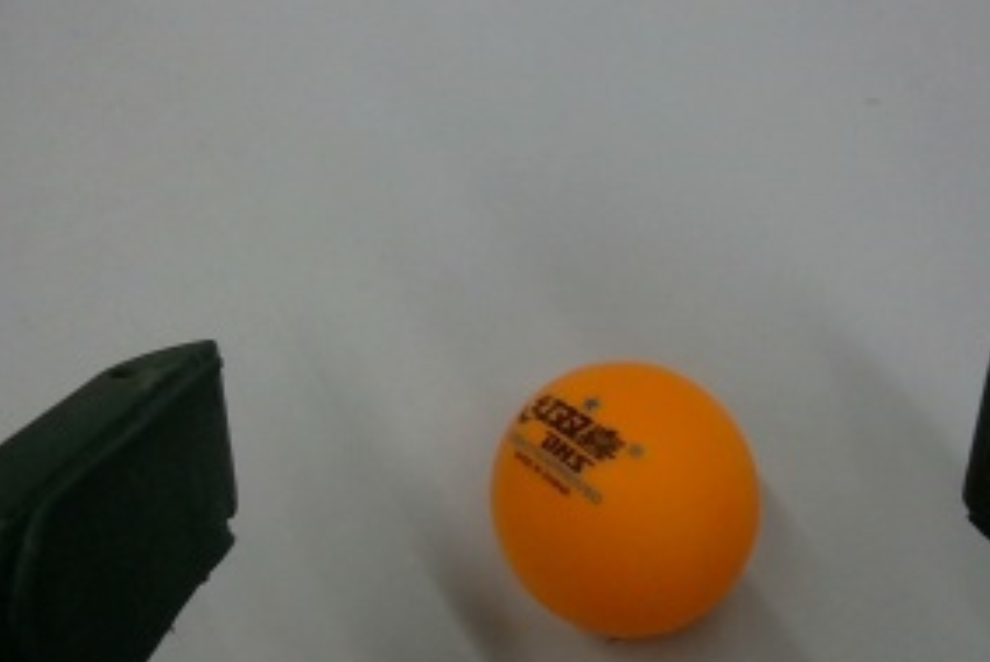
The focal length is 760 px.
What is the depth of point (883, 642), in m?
0.12
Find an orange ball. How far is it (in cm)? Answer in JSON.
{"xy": [624, 506], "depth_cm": 9.4}
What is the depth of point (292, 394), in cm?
14.0
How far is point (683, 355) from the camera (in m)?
0.15
